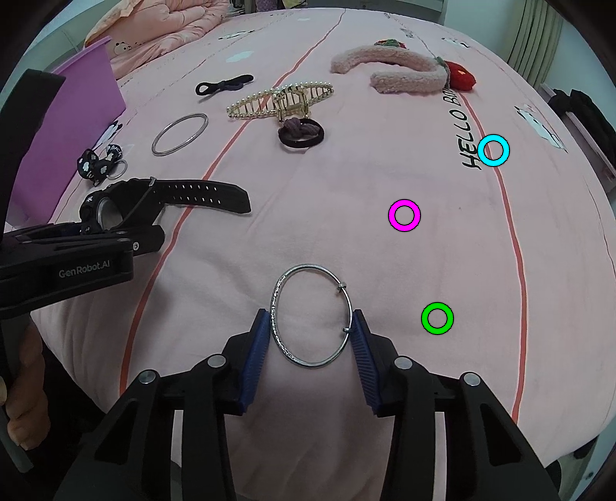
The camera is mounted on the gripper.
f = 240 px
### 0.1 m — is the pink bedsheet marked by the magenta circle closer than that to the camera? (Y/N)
N.

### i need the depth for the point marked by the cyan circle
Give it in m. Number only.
0.172

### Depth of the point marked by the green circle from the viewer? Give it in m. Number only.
0.114

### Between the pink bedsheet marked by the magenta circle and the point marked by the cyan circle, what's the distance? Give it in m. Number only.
0.162

